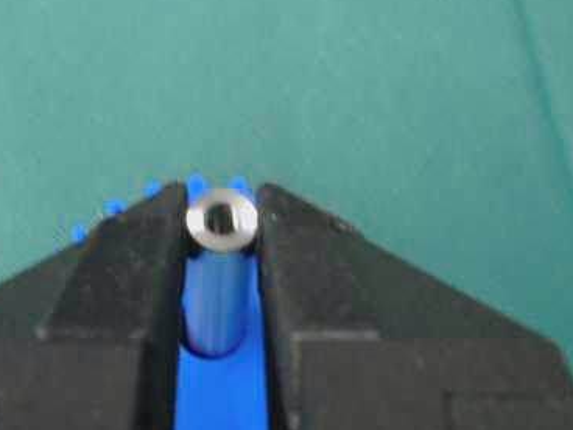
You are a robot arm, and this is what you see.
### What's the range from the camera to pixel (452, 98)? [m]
I'd estimate 0.273 meters.

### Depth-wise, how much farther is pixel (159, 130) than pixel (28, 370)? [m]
The gap is 0.172 meters.

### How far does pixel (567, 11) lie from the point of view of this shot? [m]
Estimated at 0.288 meters.

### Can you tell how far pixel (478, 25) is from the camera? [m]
About 0.284 meters.

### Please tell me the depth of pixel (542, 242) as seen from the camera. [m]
Estimated at 0.257 meters.

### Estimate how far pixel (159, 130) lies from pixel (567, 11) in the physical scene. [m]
About 0.120 meters, straight-line.

